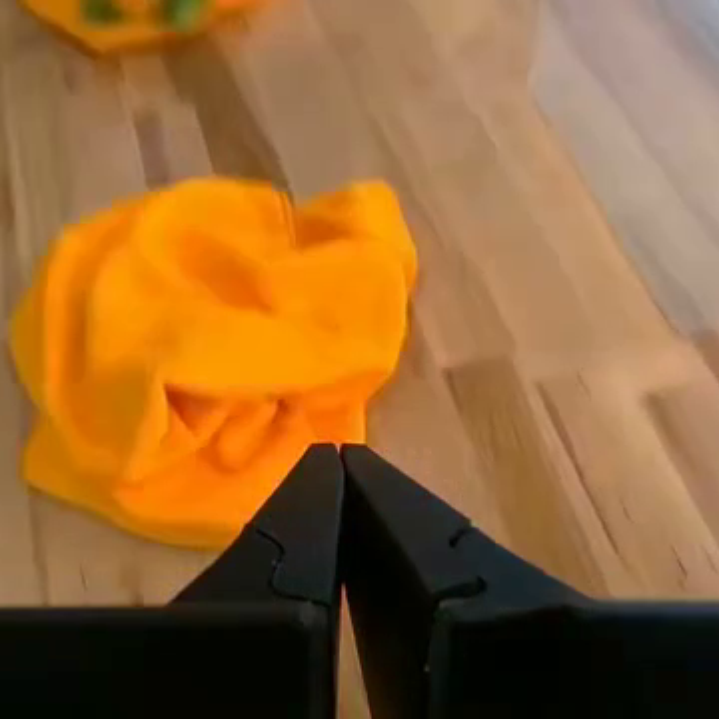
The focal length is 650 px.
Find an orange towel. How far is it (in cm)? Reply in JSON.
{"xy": [206, 332], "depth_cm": 29.3}
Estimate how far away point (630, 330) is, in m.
0.352
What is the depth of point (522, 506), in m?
0.315
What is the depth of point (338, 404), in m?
0.317
